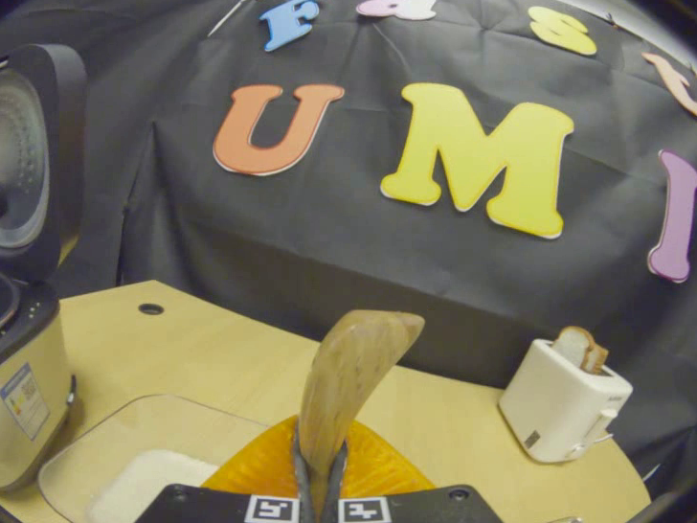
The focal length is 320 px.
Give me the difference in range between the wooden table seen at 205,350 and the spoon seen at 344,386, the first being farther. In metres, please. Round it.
0.35 m.
